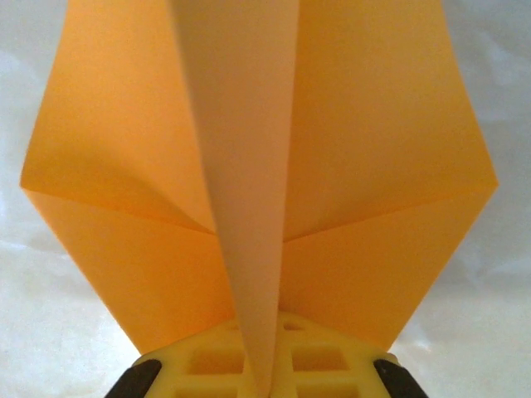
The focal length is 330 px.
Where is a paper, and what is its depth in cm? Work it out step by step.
Pixel: (176, 101)
Endpoints: (29, 197), (487, 198)
Size in pixels = √((487 − 29)² + (198 − 197)²) = 458 px
True size ≈ 10.3 cm
Distance = focal length × true size ÷ size in pixels = 330 × 10.3 ÷ 458 = 7.4 cm
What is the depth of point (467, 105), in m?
0.074
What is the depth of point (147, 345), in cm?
8.7
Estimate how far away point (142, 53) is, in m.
0.069
